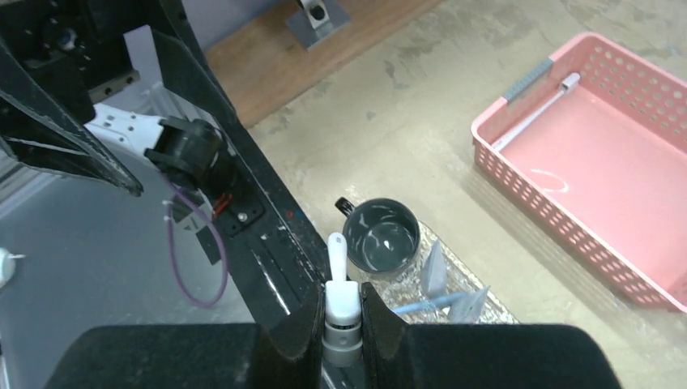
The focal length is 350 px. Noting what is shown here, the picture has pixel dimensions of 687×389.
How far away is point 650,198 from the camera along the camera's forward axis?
1.429ft

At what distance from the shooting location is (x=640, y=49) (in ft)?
1.67

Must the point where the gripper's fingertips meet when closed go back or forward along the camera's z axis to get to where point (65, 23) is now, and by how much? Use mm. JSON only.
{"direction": "forward", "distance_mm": 74}

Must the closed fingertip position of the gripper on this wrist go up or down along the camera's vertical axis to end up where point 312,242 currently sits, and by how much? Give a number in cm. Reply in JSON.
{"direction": "down", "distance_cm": 2.9}

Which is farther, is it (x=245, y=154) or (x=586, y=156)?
(x=245, y=154)

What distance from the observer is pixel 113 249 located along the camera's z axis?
23.49 inches

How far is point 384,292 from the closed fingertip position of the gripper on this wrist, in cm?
26.3

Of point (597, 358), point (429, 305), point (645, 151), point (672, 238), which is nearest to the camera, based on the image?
point (597, 358)

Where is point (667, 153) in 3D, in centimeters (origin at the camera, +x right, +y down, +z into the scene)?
(41.0, -5.9, 44.8)

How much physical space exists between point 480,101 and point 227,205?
0.43 metres

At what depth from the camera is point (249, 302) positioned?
0.51m

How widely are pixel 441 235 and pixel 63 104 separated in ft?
1.38

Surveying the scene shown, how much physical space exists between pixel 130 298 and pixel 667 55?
2.897 ft

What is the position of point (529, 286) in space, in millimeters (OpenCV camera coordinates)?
(225, 109, 436)

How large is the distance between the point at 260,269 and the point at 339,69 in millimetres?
369

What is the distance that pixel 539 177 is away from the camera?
1.565 ft

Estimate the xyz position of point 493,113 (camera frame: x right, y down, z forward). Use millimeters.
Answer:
(180, -107, 438)

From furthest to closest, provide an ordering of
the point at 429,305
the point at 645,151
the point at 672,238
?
the point at 645,151 > the point at 672,238 > the point at 429,305

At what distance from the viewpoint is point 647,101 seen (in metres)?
0.44

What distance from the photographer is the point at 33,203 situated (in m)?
0.68

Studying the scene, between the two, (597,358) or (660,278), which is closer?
(597,358)

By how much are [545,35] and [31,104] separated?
2.101 ft

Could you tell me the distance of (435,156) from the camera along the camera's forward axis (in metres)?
0.53

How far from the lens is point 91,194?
652mm

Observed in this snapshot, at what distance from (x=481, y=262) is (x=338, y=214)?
212 millimetres

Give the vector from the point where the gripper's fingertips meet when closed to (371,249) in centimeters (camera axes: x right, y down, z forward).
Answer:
(3.2, 3.3, 33.9)

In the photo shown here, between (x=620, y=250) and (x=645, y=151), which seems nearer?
(x=620, y=250)
